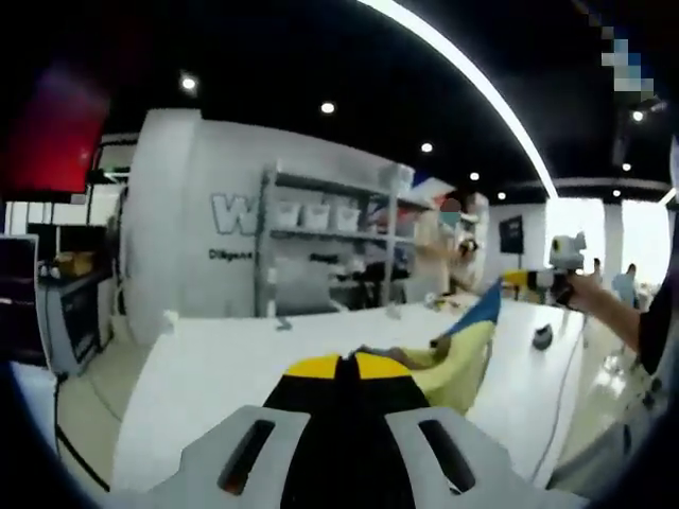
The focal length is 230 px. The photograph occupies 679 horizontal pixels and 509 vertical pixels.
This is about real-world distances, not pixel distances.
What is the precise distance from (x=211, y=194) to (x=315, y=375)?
198.7 centimetres

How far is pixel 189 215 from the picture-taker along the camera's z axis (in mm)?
1553

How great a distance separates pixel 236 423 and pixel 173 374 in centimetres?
46.0

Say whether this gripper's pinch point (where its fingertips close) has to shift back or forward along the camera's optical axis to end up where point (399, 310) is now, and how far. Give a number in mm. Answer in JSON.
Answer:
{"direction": "forward", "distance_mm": 460}

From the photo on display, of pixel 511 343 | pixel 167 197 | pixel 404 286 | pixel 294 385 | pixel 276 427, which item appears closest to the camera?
pixel 276 427

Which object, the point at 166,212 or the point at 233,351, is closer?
the point at 233,351

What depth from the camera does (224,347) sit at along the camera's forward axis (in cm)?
42.5

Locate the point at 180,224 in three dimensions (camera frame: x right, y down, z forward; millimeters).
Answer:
(-1375, -256, 1523)

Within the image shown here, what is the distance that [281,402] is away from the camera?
6.3 centimetres

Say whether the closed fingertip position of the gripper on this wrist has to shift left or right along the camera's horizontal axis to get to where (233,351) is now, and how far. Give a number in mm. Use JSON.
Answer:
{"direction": "left", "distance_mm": 237}

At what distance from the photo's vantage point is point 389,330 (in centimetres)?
50.1

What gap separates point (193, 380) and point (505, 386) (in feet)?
1.944

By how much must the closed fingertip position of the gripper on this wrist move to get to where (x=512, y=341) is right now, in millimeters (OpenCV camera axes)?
(401, 156, 272)

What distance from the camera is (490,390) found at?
28.8cm

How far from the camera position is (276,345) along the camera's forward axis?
17.74 inches

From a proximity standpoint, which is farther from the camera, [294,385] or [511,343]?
[511,343]

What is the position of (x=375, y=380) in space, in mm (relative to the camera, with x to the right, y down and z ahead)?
(12, 51, 81)

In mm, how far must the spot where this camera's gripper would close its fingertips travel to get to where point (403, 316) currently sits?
466

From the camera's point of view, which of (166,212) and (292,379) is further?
(166,212)

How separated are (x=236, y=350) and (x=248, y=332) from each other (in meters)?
0.069

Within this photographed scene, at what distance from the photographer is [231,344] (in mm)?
438

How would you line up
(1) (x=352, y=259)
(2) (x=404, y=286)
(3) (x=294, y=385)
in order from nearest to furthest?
(3) (x=294, y=385)
(2) (x=404, y=286)
(1) (x=352, y=259)

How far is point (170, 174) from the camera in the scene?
1.392m

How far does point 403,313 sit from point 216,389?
474mm

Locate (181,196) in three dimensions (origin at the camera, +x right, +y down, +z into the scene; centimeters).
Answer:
(-136.3, -48.6, 148.9)

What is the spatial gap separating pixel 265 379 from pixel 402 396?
0.373 meters

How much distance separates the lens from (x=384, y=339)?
47.0cm
